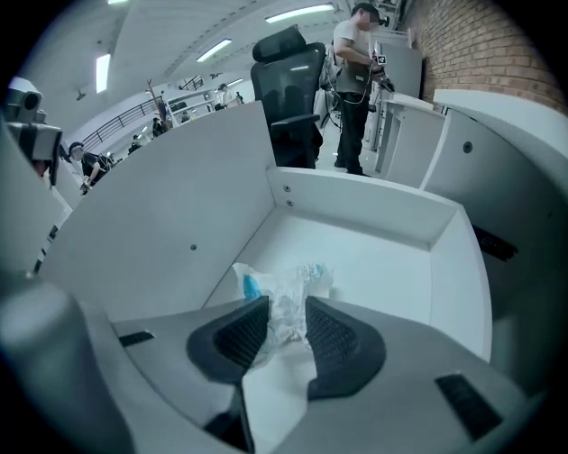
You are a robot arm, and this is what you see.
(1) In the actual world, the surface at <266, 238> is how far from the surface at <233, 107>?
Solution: 192 millimeters
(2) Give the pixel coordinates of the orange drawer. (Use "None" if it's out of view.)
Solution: None
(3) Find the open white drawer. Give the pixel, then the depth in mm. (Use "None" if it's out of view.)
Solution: <392, 267>, 154 millimeters
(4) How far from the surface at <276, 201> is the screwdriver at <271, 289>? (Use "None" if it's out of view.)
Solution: None
